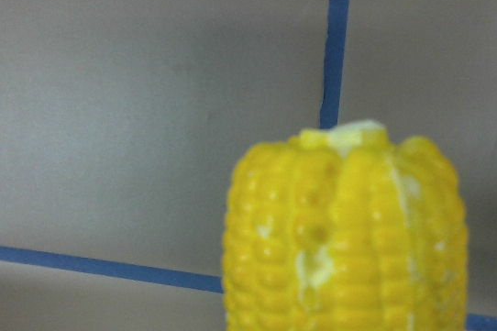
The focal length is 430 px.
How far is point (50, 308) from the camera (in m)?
0.27
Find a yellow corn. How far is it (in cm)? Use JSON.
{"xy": [345, 259], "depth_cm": 8.7}
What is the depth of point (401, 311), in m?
0.09
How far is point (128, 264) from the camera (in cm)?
25.7
